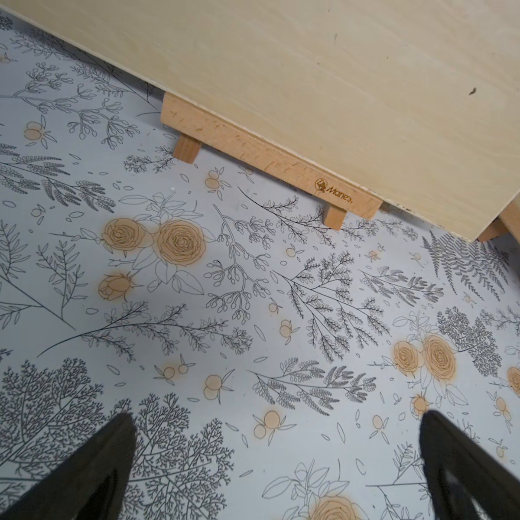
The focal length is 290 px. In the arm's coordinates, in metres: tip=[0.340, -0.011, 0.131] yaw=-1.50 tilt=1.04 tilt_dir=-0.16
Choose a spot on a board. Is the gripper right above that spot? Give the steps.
Board: at (430, 100)
Spot straight below the gripper: (210, 431)
Gap right in the picture ≈ 0.122 m
Gap up in the picture ≈ 0.205 m
Picture right, in the arm's axes = (cos(yaw), sin(yaw)) = (cos(-1.50), sin(-1.50)) = (0.071, -0.997)
Picture up, in the arm's axes = (-sin(yaw), cos(yaw)) = (0.997, 0.071)
Move = gap right × picture right + gap up × picture up = 0.122 × (0.071, -0.997) + 0.205 × (0.997, 0.071) = (0.213, -0.107) m
Goal = tip + move = (0.340, -0.011) + (0.213, -0.107) = (0.553, -0.118) m
Distance to move = √(0.213² + (-0.107)²) = 0.238 m
Lined up (within 0.02 m)? 0.238 ≥ 0.02, so no
